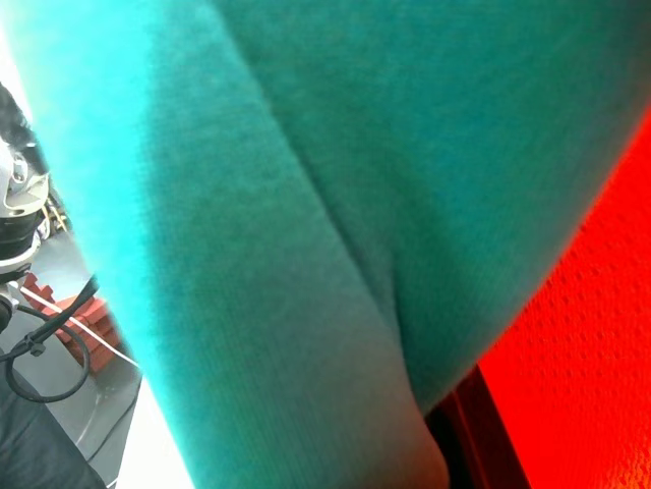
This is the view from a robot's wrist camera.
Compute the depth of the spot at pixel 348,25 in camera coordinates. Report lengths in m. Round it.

0.05 meters

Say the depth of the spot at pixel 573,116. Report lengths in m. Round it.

0.06 meters

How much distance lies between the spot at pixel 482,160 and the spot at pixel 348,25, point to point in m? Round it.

0.03 meters

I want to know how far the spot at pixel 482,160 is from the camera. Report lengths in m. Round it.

0.06 meters

